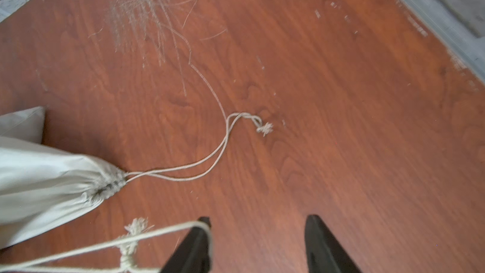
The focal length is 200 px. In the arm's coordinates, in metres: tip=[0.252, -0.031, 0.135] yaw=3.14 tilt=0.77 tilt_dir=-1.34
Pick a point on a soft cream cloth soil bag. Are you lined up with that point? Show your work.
Soft cream cloth soil bag: at (44, 184)
Going straight down, the gripper lands at: (287, 199)
Offset right in the image ~ -0.281 m
Offset up in the image ~ 0.011 m
Image right, in the arm's axes = (cos(yaw), sin(yaw)) = (cos(3.14), sin(3.14)) = (-1.000, 0.002)
Image up, in the arm's axes = (-sin(yaw), cos(yaw)) = (-0.002, -1.000)
Move = offset right * image right + offset up * image up = -0.281 * (-1.000, 0.002) + 0.011 * (-0.002, -1.000) = (0.281, -0.012) m
Target = tip + move = (0.252, -0.031) + (0.281, -0.012) = (0.533, -0.043) m
Distance to move = sqrt(0.281**2 + (-0.012)**2) = 0.281 m
Lined up (within 0.02 m)? 0.281 >= 0.02, so no
